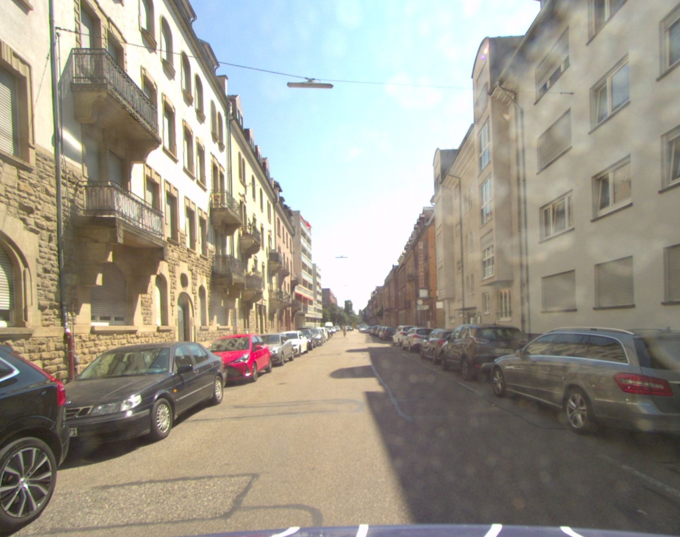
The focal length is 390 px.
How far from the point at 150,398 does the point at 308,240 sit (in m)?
71.4

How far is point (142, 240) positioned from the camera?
12.4m

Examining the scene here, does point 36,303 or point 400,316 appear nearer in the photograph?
point 36,303

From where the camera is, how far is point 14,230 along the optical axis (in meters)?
9.12

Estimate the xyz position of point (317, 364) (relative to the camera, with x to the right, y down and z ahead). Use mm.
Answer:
(-981, 4279, 17069)

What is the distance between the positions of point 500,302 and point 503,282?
2.45m

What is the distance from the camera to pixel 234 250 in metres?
26.1

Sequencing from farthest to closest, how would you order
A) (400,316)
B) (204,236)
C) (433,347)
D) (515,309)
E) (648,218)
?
1. (400,316)
2. (204,236)
3. (515,309)
4. (433,347)
5. (648,218)

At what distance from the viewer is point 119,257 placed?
1292cm

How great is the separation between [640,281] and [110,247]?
14156mm

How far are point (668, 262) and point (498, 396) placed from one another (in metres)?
5.77

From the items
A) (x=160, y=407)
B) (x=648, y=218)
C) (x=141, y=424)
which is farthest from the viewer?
(x=648, y=218)

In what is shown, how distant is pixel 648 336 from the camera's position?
9746 mm

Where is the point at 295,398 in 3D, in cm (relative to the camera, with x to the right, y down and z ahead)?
(-103, 307, 897)

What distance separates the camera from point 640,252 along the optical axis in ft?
33.6

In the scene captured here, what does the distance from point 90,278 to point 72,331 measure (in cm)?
144

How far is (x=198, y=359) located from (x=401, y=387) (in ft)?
16.7

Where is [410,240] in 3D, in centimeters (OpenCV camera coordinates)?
(1029, -380, 5750)

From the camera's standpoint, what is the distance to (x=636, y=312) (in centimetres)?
1017

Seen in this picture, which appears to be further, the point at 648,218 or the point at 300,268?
the point at 300,268

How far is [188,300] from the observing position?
18.2 meters

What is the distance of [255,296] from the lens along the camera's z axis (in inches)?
1086

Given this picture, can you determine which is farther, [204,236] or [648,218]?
[204,236]
